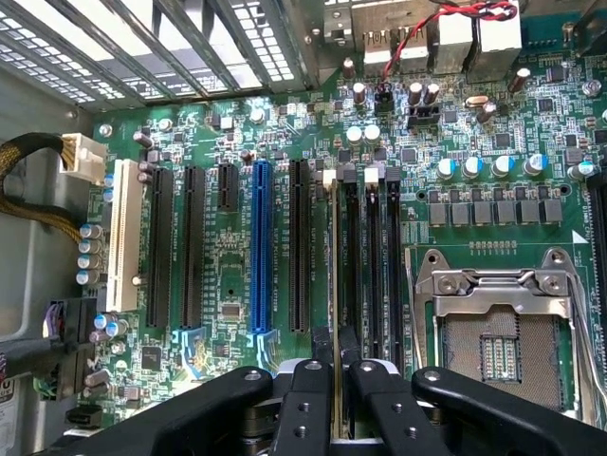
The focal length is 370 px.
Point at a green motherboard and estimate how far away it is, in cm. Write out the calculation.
Position in the image: (389, 216)
Opposite edges: (140, 244), (592, 232)
Span in pixels = sqrt((592 - 140)^2 + (244 - 232)^2) = 452 px
Real span: about 23.6 cm
Depth = focal length * real span / span in pixels = 370 * 23.6 / 452 = 19.3 cm
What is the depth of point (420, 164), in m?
0.19
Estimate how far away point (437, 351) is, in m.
0.17
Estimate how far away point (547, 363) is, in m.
0.17
